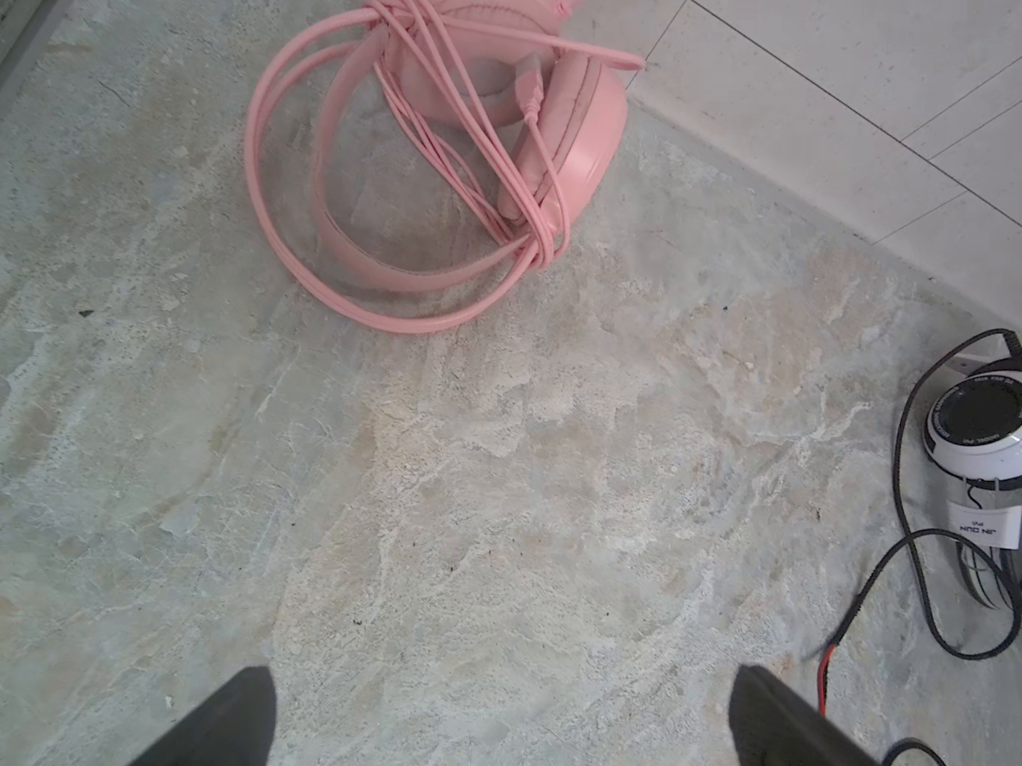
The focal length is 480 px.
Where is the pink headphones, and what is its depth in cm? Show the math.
Pixel: (462, 48)
Endpoints: (366, 2), (606, 169)
Size in the image = √((606 − 366)² + (169 − 2)²) = 292 px
True size ≈ 16.1 cm
Distance from the camera = focal length × true size / size in the image = 480 × 16.1 / 292 = 26.5 cm
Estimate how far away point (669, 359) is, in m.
0.38
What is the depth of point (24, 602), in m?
0.22
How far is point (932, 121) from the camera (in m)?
0.41
